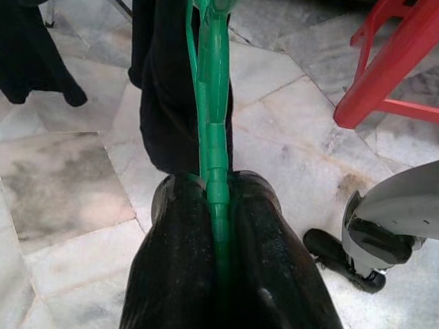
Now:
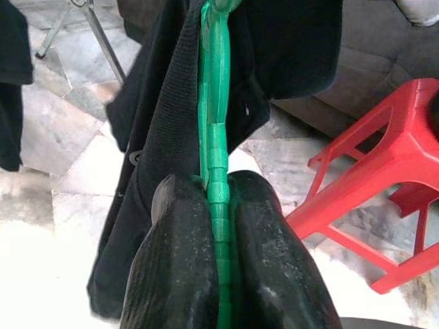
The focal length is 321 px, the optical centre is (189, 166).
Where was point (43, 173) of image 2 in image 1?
[91, 133]
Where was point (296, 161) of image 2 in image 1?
[336, 45]
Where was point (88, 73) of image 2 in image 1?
[99, 26]
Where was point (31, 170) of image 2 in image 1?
[80, 134]
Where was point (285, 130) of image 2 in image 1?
[317, 14]
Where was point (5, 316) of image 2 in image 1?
[103, 258]
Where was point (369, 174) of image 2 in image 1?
[421, 26]
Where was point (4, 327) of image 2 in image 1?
[106, 266]
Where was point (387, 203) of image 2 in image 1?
out of view
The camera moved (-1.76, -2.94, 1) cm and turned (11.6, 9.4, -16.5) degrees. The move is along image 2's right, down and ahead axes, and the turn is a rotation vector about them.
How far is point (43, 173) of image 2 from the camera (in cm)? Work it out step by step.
Same point in image 1: (91, 133)
Lens distortion: small
Corrected for the turn = (91, 133) rotated by (-11.6, -9.4, 16.5) degrees = (37, 162)
Shift in y = 162 - 173 = -11 px
Pixels from centre = 162 - 166 = -4 px
Depth = (focal length * move down - pixels from centre * move ahead) / shift = (321 * (-2.94) - (-4) * 1) / (-11) = (-943.74 - (-4)) / (-11) = -939.74 / (-11) = 85.4 cm
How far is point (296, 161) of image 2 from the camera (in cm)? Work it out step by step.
Same point in image 1: (336, 45)
Lens distortion: small
Corrected for the turn = (336, 45) rotated by (-11.6, -9.4, 16.5) degrees = (289, 153)
Shift in y = 153 - 161 = -8 px, too small to triangulate
Depth ≈ 107.6 cm
